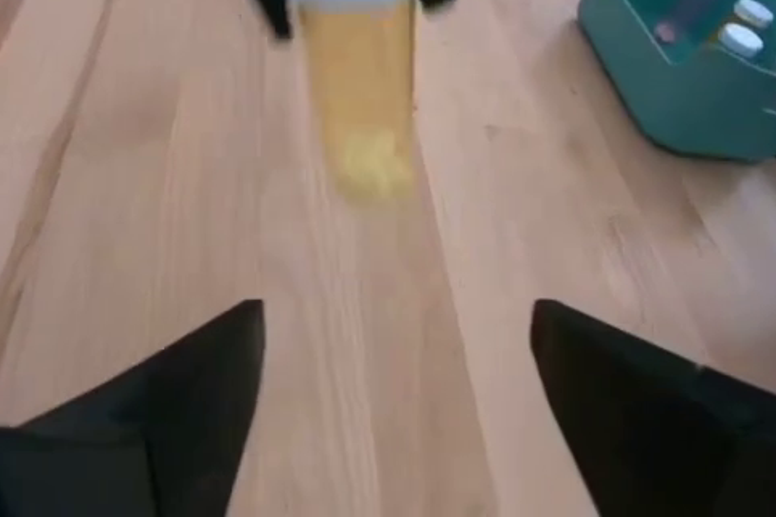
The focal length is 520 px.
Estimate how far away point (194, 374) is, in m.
0.071
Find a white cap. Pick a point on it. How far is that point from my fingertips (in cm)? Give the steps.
Where the fingertips would meet: at (398, 318), depth ~ 10.9 cm
White cap: at (739, 39), depth ~ 35.3 cm
Ahead = object depth - fingertip depth = 35.3 - 10.9 = 24.4 cm
Right of the fingertips ~ 25.7 cm
Down from the fingertips ~ -14.8 cm
Distance = sqrt(ahead**2 + right**2 + down**2) = sqrt(24.4**2 + 25.7**2 + (-14.8)**2) = 38.4 cm
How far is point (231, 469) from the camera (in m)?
0.085
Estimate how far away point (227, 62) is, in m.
0.315
